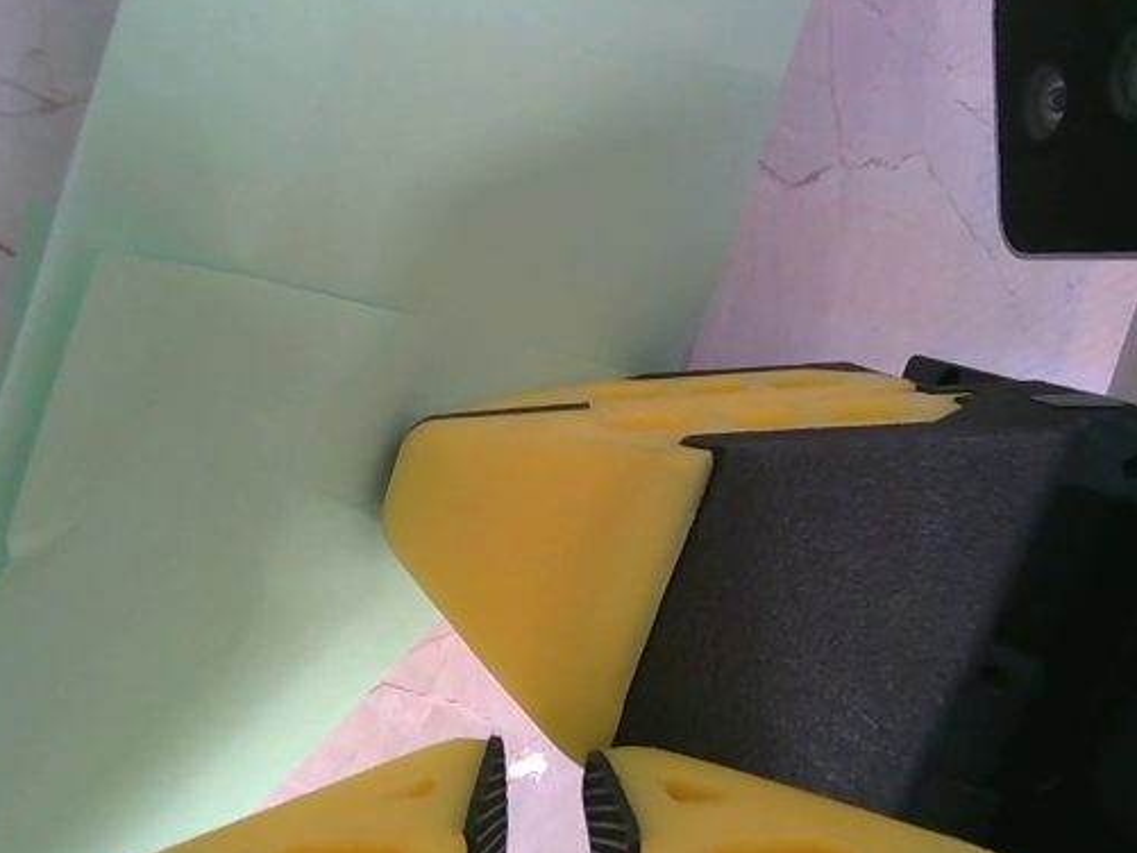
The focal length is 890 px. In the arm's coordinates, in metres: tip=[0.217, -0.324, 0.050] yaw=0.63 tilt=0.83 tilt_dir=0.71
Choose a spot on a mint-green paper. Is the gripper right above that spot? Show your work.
Mint-green paper: pixel (414, 159)
Spot straight below the gripper: (355, 654)
Offset right in the picture ≈ 0.014 m
Offset up in the picture ≈ 0.059 m
Picture right, in the arm's axes = (cos(yaw), sin(yaw)) = (cos(0.63), sin(0.63)) = (0.808, 0.589)
Picture up, in the arm's axes = (-sin(yaw), cos(yaw)) = (-0.589, 0.808)
Move = offset right × picture right + offset up × picture up = 0.014 × (0.808, 0.589) + 0.059 × (-0.589, 0.808) = (-0.023, 0.056) m
Target = tip + move = (0.217, -0.324) + (-0.023, 0.056) = (0.194, -0.268) m
Distance to move = √((-0.023)² + 0.056²) = 0.061 m
Lined up (within 0.02 m)? 0.061 ≥ 0.02, so no
